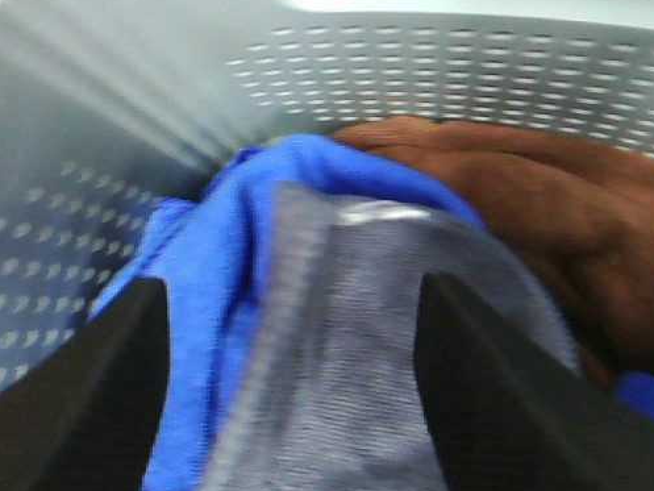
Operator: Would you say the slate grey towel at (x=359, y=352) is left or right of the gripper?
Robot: right
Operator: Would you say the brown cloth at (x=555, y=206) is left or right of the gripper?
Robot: right
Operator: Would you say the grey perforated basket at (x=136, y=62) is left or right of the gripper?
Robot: left
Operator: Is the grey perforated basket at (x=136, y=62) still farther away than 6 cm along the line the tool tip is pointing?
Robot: yes
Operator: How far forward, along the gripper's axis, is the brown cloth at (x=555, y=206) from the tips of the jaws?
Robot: around 94 mm
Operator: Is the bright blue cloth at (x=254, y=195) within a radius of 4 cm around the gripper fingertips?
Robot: no
